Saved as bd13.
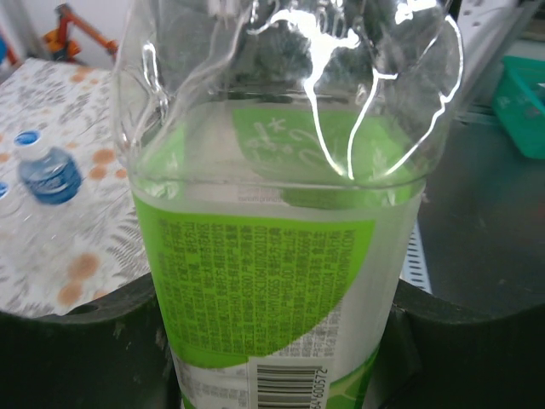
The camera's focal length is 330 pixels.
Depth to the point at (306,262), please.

6.6 cm

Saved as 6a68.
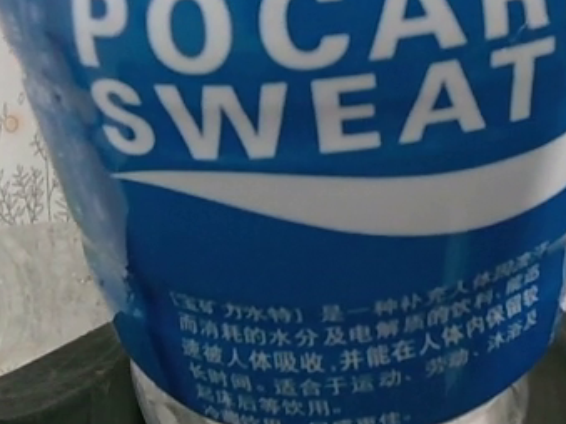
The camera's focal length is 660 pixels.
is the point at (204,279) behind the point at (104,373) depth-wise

nope

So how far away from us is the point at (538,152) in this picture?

5.9 cm

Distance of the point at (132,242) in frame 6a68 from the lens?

6.6 cm

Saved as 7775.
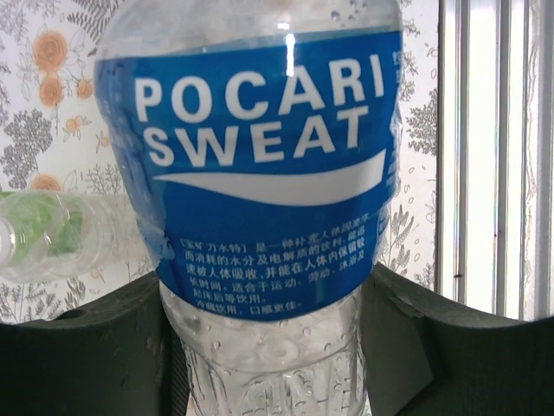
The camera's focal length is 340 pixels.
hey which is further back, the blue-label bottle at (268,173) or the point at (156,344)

the point at (156,344)

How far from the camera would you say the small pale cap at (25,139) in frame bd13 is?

38.1 cm

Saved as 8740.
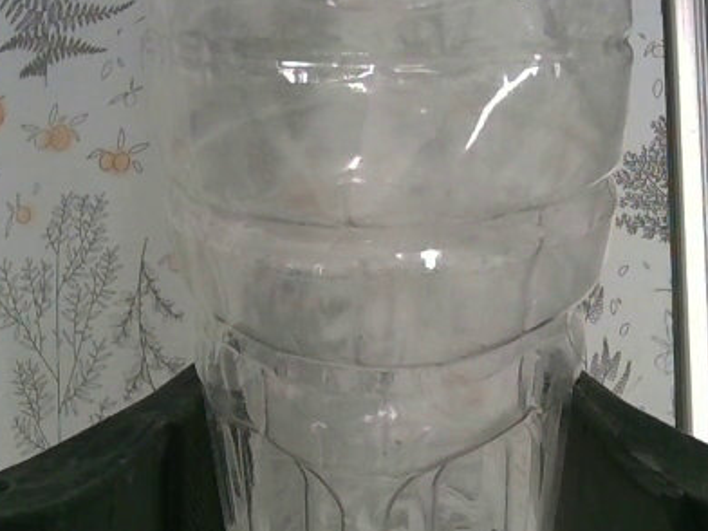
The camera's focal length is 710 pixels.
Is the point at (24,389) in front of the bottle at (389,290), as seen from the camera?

nope

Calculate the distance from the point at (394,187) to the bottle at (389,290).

1.3 cm

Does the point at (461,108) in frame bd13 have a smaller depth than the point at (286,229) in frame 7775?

nope

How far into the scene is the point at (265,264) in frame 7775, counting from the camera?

6.3 cm

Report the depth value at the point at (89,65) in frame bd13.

82.0 cm

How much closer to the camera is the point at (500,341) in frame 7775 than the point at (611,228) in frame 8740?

25.4 cm

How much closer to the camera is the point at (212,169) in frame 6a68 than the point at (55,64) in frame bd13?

68.4 cm

